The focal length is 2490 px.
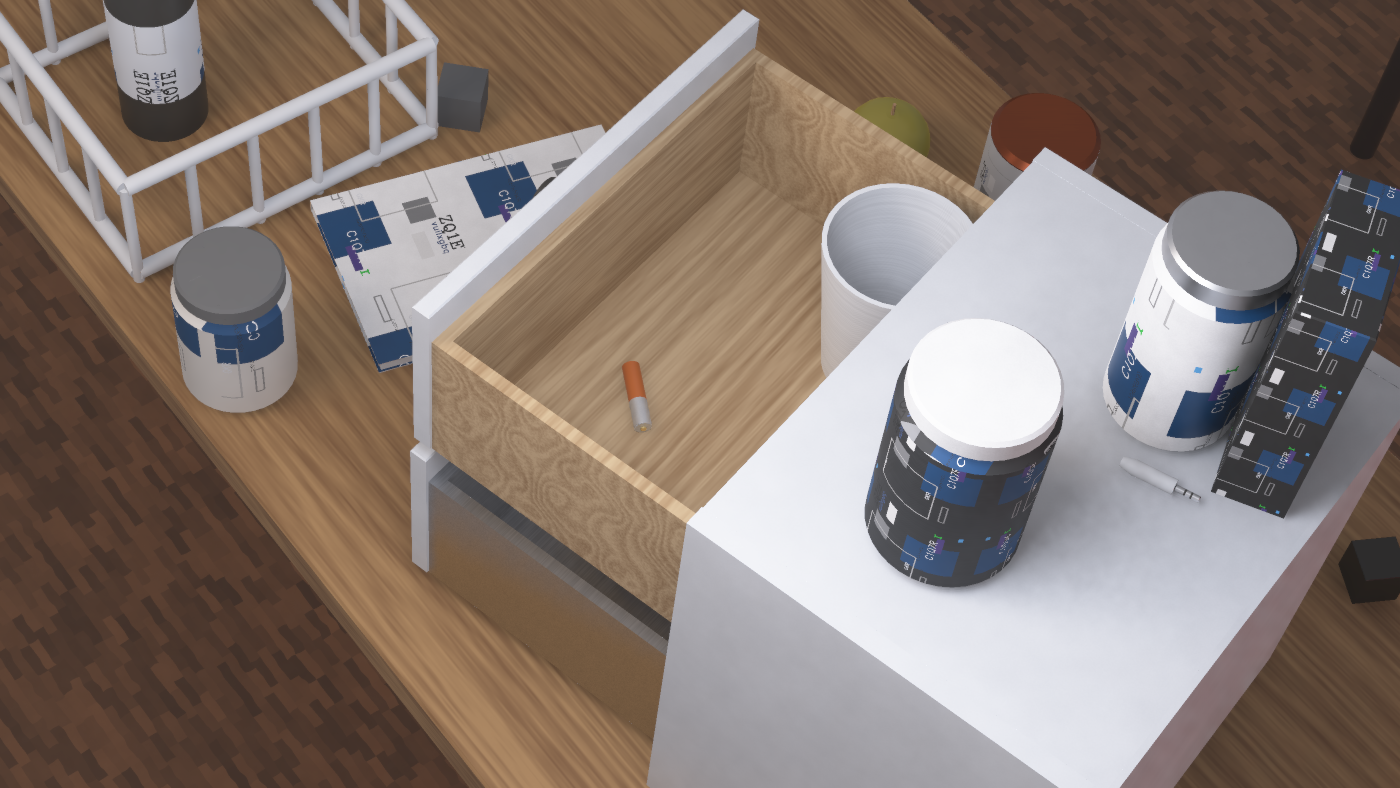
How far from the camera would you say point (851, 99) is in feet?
5.917

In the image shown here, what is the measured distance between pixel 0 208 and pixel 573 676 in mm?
1269

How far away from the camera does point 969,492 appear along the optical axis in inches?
45.37

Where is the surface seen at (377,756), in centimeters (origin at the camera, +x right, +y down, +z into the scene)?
(-28.8, 32.3, 222.5)

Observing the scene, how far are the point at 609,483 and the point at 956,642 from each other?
0.691ft

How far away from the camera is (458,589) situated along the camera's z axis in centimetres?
152.4

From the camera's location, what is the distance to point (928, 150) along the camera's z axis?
1.740 m

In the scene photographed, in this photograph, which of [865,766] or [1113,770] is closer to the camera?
[1113,770]

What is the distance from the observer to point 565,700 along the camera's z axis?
4.946 feet

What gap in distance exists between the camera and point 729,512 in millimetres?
1244

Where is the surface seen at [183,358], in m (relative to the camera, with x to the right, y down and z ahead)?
(-0.327, -0.022, 1.579)

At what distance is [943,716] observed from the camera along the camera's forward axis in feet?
3.932

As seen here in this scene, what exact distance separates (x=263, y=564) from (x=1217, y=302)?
133.2 cm

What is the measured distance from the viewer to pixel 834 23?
1.845m

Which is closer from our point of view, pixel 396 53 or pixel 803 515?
pixel 803 515

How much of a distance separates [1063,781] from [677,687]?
0.267 m

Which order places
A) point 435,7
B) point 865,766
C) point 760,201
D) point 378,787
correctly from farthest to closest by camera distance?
point 378,787
point 435,7
point 760,201
point 865,766
